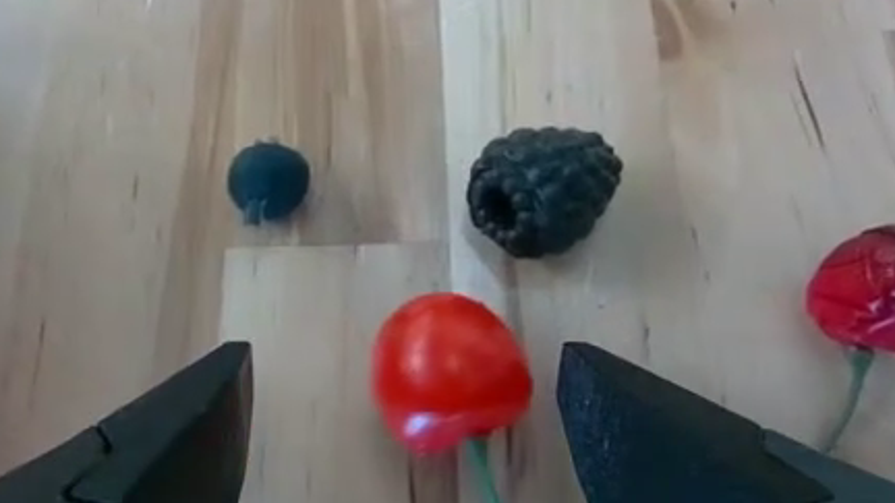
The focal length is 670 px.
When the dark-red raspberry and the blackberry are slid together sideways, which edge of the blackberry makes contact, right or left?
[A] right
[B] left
[A]
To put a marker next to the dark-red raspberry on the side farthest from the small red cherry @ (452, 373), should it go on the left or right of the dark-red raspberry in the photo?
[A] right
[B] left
[A]
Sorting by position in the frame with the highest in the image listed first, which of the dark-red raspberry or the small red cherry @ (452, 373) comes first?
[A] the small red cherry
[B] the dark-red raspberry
[B]
